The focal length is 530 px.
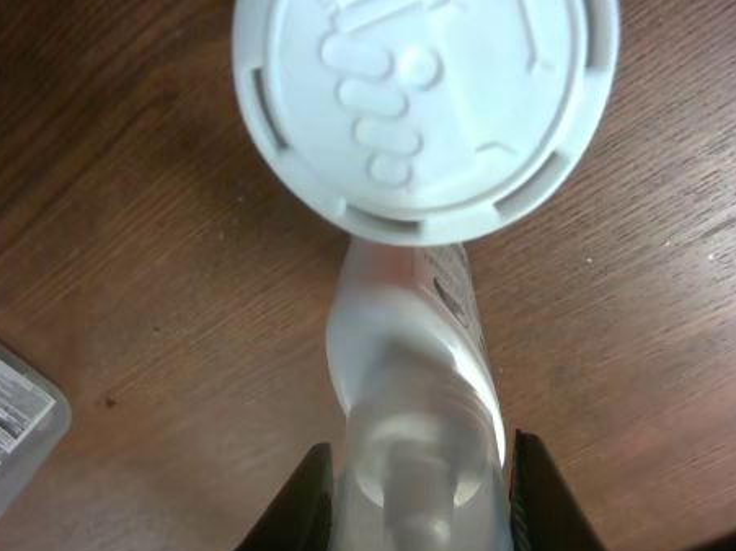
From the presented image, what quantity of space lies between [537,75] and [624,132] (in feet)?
0.498

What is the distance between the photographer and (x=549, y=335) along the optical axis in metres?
0.211

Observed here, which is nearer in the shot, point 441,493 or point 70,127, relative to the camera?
point 441,493

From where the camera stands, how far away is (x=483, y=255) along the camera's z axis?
19.8 centimetres

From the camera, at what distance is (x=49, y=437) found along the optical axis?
228 millimetres

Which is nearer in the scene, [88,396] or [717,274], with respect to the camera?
[717,274]

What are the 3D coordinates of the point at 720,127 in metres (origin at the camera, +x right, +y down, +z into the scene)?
(0.119, -0.050, 0.172)

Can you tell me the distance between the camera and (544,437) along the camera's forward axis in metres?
0.234

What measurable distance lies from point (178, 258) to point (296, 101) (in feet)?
0.572

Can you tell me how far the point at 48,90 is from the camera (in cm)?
18.5

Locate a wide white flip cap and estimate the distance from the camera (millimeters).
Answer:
(423, 101), 47 millimeters

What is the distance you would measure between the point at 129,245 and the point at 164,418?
0.086 meters

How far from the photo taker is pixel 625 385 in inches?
8.61

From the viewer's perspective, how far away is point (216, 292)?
215 millimetres

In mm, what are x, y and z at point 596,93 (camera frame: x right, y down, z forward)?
(20, -16, 46)

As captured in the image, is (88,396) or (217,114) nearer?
(217,114)

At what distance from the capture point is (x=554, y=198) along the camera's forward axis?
0.612ft

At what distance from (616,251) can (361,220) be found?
0.167 m
